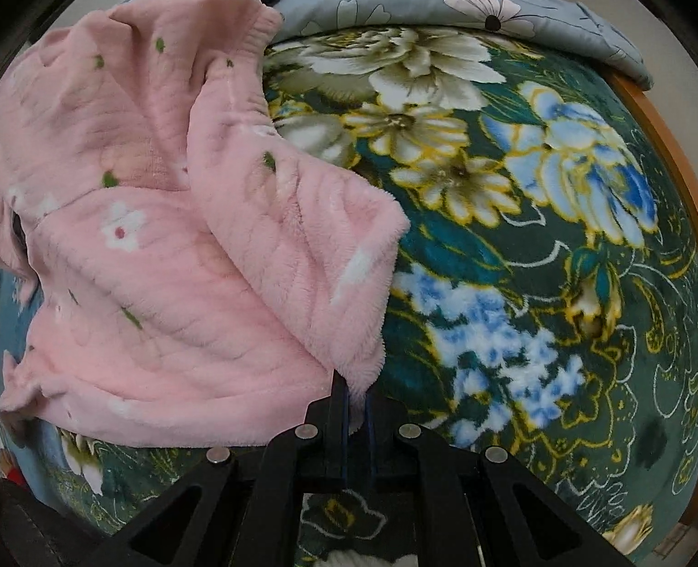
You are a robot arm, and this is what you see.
Guess how far the bed located at 514,265 is from the lens. roughly 15.0 cm
